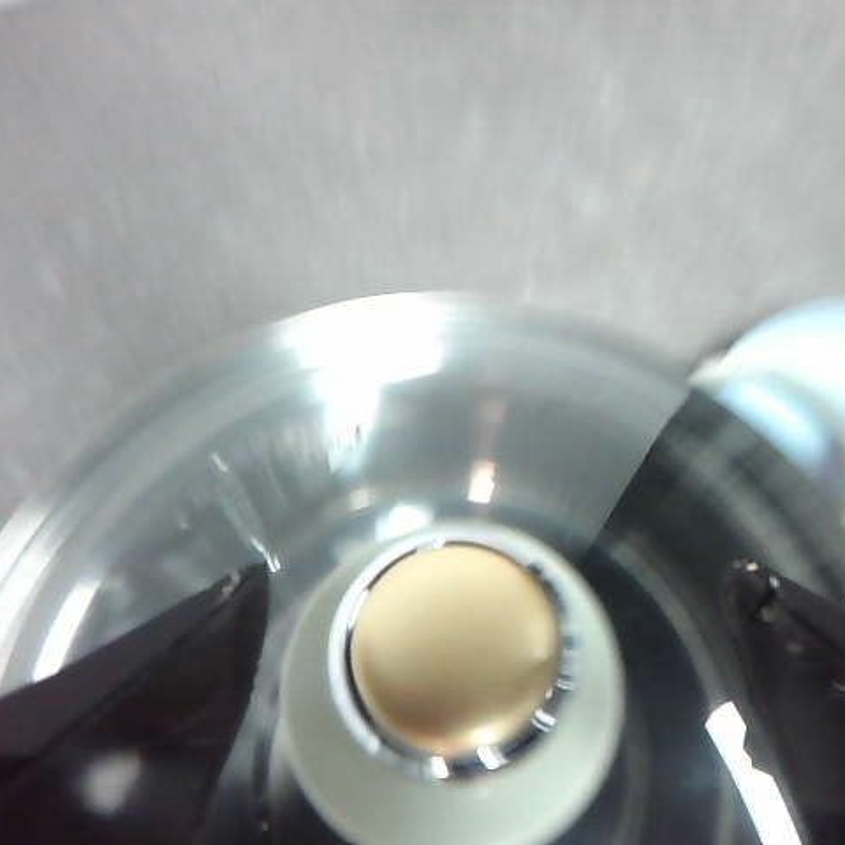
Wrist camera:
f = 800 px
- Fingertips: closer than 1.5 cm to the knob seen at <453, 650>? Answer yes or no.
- no
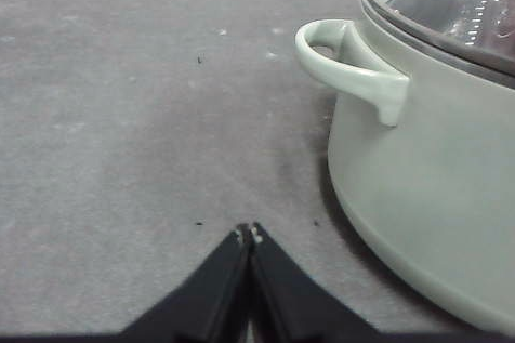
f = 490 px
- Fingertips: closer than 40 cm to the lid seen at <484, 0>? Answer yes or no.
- yes
